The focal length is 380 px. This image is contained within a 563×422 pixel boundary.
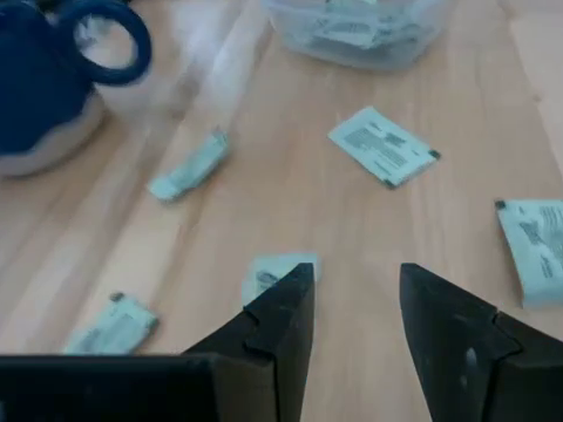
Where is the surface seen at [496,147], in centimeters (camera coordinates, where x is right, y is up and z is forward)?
(11.3, 3.4, 18.9)

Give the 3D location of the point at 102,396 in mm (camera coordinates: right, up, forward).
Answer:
(-17, -18, 38)

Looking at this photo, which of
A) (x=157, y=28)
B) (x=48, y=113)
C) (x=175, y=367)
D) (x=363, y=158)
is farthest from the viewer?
(x=157, y=28)

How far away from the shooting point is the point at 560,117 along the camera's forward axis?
0.619ft

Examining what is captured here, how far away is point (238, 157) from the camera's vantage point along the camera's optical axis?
0.245 m

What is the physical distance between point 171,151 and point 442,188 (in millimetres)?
180

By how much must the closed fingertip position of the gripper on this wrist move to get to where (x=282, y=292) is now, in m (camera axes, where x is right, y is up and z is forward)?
(-0.021, 0.001, -0.023)

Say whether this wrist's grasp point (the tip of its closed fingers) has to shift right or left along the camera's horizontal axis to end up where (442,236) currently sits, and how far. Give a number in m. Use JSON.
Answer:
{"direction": "right", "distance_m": 0.052}

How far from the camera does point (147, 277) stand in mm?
205

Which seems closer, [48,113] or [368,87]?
[368,87]

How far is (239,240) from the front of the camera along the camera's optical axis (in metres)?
0.201

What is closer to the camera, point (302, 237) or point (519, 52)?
point (302, 237)

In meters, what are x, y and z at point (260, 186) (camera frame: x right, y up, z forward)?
(-0.011, 0.014, 0.222)

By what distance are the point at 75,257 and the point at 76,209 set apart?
0.141 feet

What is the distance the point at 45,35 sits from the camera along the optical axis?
27.2cm

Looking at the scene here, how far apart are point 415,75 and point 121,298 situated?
221mm

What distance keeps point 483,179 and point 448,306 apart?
130mm

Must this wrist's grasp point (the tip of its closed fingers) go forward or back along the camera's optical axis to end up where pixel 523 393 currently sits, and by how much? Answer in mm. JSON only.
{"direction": "back", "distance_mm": 59}

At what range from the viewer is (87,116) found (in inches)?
11.85

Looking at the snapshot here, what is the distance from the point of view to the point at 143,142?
0.942 ft

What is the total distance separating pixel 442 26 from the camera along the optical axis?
26.7cm

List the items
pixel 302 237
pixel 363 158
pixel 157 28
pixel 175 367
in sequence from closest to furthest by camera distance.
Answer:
pixel 175 367 → pixel 302 237 → pixel 363 158 → pixel 157 28

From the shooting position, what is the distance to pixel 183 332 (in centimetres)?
17.7

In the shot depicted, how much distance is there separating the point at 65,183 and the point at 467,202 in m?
0.264

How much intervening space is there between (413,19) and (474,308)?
232 millimetres

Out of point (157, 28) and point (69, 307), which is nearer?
point (69, 307)

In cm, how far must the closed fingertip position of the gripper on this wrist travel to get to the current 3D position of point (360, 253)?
6.9
